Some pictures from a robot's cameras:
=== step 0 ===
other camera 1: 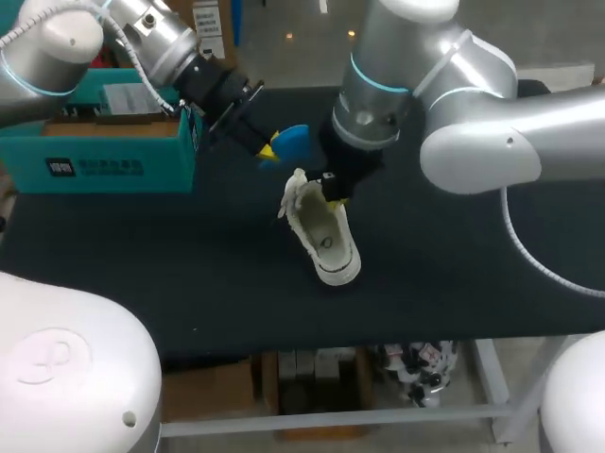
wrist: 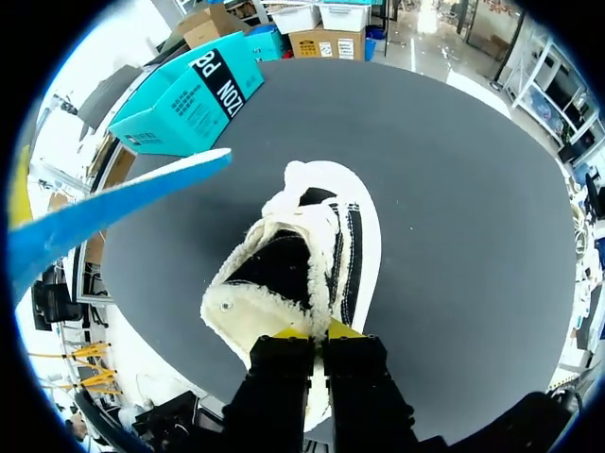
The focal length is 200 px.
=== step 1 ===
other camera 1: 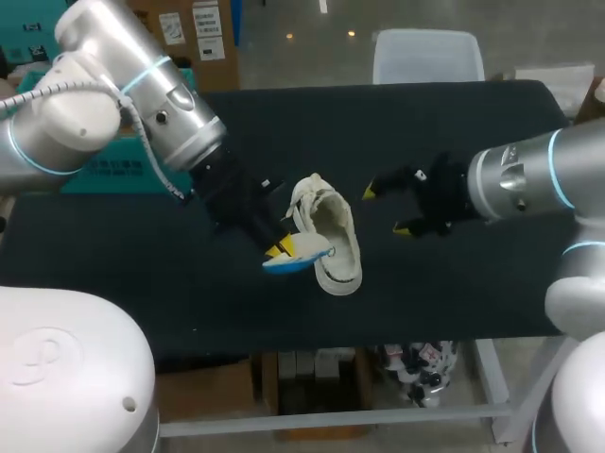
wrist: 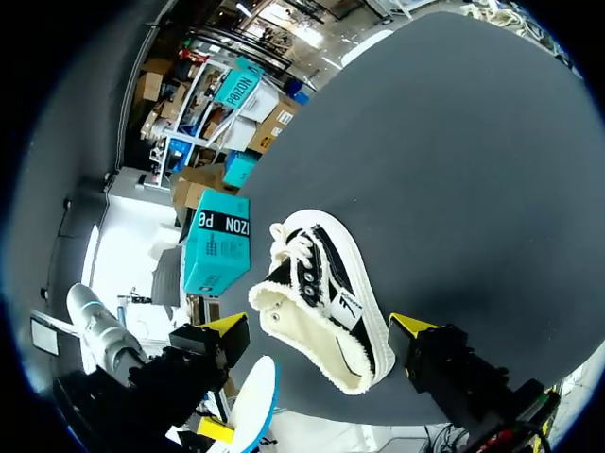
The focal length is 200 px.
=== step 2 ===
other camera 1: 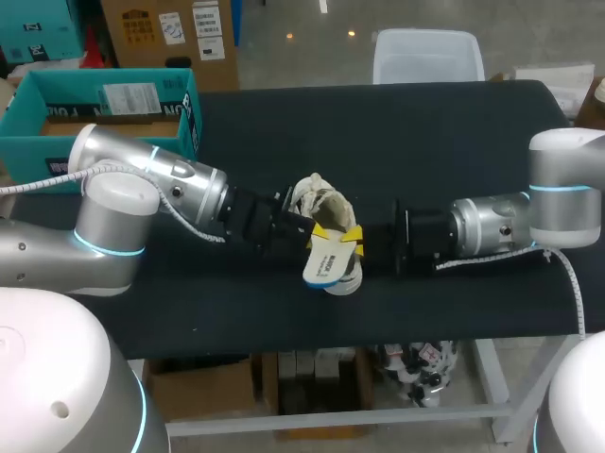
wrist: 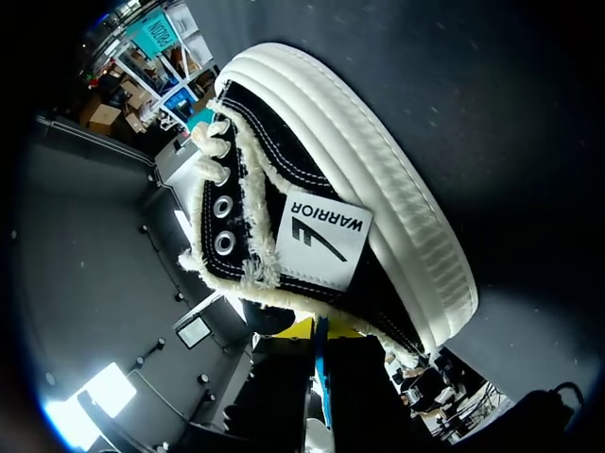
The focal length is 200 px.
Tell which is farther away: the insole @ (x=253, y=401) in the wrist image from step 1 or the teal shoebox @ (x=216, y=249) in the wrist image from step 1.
The teal shoebox.
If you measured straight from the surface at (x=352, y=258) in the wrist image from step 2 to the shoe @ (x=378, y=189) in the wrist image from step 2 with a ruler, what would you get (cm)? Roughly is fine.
3 cm.
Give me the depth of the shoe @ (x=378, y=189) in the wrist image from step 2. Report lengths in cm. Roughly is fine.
7 cm.
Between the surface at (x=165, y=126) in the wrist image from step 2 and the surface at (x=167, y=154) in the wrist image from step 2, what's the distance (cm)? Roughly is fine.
67 cm.
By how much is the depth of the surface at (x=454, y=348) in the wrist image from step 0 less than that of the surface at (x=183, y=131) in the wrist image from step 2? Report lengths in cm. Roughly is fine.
227 cm.
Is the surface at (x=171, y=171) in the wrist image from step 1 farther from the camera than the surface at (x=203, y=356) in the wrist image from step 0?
Yes.
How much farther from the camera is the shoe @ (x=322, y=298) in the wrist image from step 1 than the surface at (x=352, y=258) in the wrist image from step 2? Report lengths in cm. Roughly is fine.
11 cm.
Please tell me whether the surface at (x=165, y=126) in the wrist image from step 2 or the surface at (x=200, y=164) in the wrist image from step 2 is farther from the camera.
The surface at (x=165, y=126) in the wrist image from step 2.
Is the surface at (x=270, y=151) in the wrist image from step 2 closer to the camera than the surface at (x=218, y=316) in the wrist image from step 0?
Yes.
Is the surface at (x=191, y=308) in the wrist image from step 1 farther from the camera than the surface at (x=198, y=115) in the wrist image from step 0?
Yes.
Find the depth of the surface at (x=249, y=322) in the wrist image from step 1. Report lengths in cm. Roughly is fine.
46 cm.
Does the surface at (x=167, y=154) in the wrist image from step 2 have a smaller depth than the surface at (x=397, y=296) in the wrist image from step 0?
No.
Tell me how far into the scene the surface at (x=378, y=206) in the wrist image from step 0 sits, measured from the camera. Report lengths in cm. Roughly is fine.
23 cm.
